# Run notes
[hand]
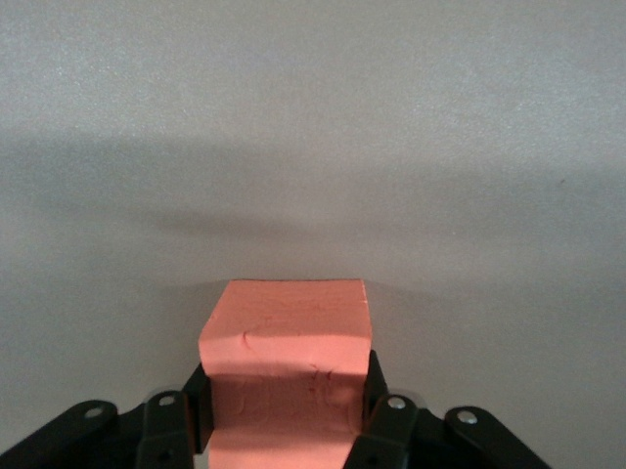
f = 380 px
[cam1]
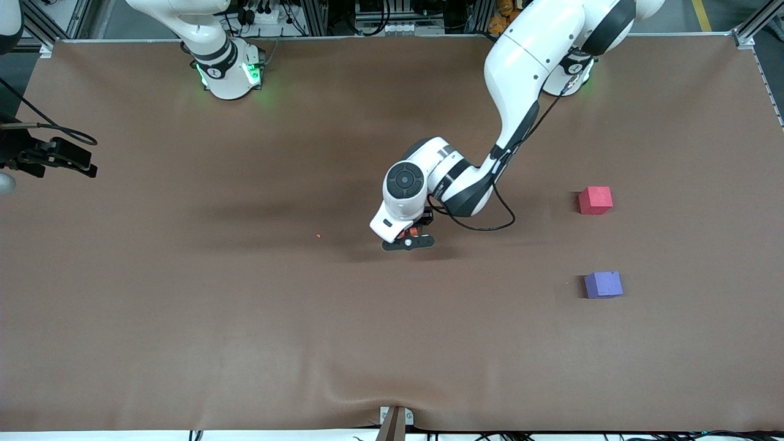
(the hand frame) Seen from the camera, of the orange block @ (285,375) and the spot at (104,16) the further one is the spot at (104,16).
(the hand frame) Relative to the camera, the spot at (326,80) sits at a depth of 16 cm.
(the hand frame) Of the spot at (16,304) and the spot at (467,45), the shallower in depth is the spot at (467,45).
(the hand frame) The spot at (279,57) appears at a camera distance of 15 cm.
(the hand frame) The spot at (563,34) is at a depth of 15 cm.
